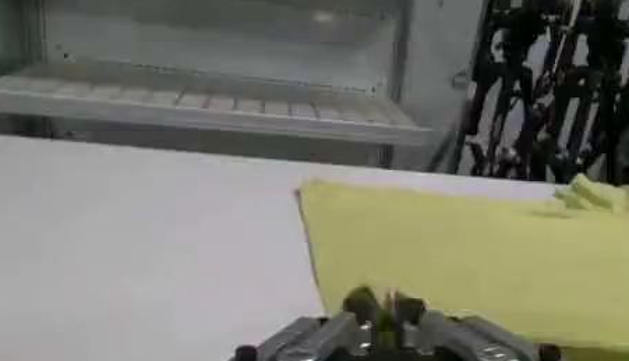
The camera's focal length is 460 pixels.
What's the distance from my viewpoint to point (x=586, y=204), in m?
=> around 0.476 m
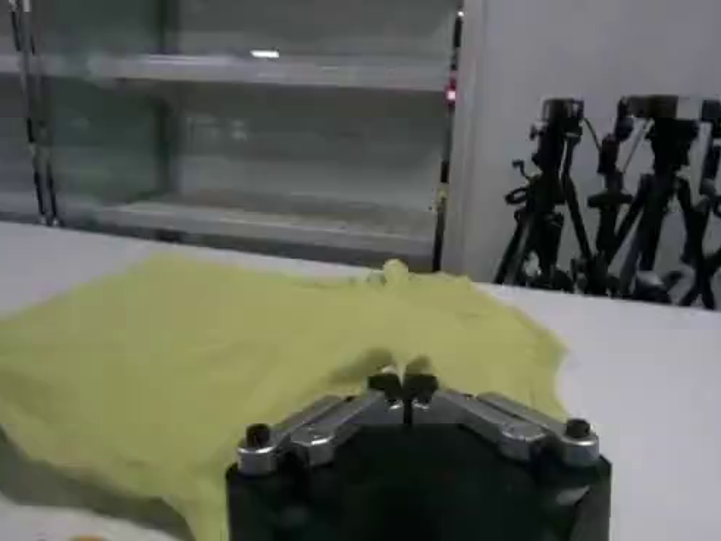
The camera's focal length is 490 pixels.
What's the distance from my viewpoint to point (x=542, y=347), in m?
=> around 0.438 m
